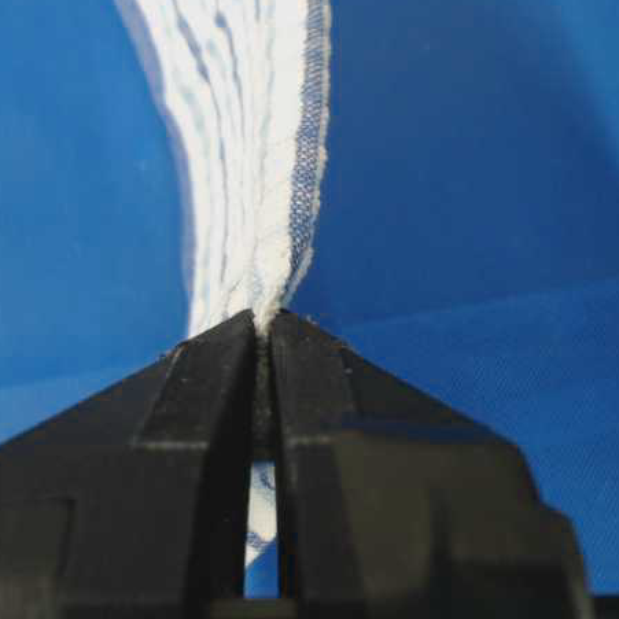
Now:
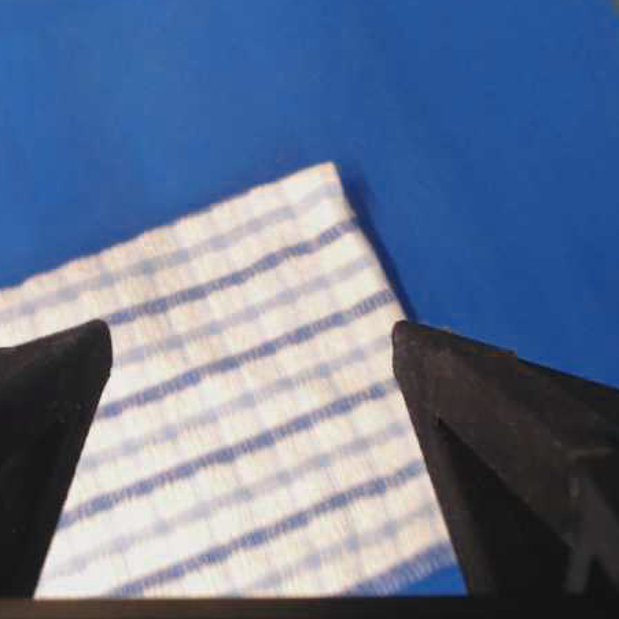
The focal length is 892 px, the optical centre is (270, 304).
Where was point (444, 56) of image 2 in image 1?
out of view
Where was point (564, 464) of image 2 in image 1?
on the gripper
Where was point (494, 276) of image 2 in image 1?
out of view
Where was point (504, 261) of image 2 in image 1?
out of view
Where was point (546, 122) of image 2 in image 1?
out of view
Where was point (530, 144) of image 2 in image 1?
out of view
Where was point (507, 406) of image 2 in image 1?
on the gripper
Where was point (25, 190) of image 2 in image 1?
out of view
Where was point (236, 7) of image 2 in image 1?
out of view
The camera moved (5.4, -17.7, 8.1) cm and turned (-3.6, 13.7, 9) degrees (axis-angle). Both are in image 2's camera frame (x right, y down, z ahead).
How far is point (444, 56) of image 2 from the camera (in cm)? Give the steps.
Match in image 1: out of view, so can't triangulate
Depth by eye ≈ 33.3 cm
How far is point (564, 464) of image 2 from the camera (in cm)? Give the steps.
Match in image 1: it moves with the camera, so can't triangulate
Depth by eye ≈ 8.7 cm
